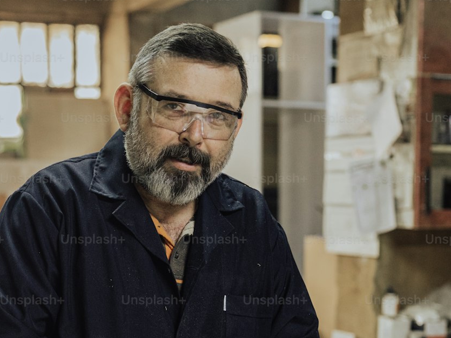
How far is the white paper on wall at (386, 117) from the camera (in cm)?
422.7
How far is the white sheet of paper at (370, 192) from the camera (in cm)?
429.3
